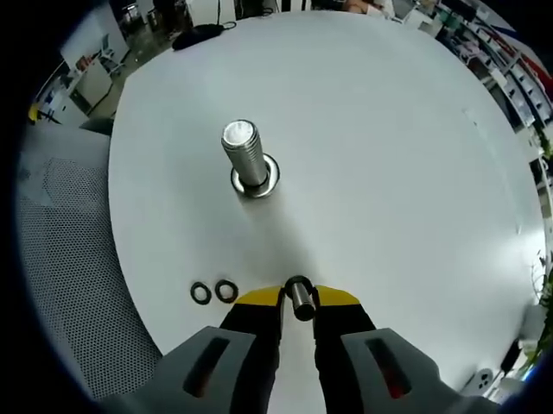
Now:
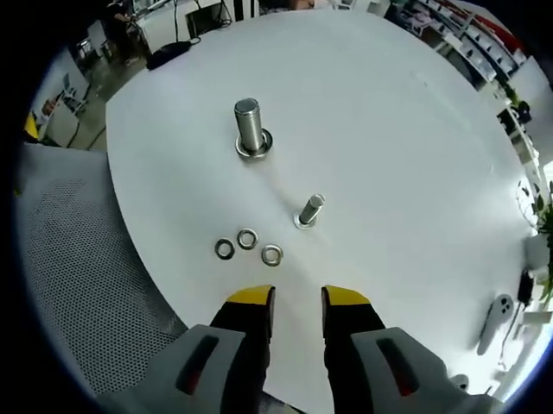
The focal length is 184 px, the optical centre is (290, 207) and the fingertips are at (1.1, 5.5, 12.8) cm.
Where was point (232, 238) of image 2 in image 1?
[211, 285]
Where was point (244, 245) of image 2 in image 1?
[223, 297]
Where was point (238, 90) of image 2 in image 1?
[259, 95]
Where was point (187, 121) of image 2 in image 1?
[194, 124]
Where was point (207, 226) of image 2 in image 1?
[192, 264]
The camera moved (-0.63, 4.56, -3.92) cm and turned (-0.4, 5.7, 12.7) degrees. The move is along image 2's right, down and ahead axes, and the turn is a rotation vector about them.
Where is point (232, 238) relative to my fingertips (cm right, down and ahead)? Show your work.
Same point in image 1: (211, 285)
Lens distortion: too large to triangulate
Depth ~ 15.9 cm
Right of the camera ~ -5.2 cm
Down from the camera ~ 2.8 cm
From the fingertips = (right, down, depth) - fingertips = (-5.2, 2.8, 15.9) - (1.1, 5.5, 12.8) = (-6.3, -2.7, 3.1) cm
Would closing now pinch that exact spot? no
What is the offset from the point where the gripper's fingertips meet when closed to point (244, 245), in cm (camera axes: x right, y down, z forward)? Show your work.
Same point in image 1: (223, 297)
Lens distortion: too large to triangulate
Depth ~ 15.7 cm
Right of the camera ~ -4.0 cm
Down from the camera ~ 3.4 cm
From the fingertips = (right, down, depth) - fingertips = (-4.0, 3.4, 15.7) - (1.1, 5.5, 12.8) = (-5.1, -2.1, 2.9) cm
Would closing now pinch that exact spot? no
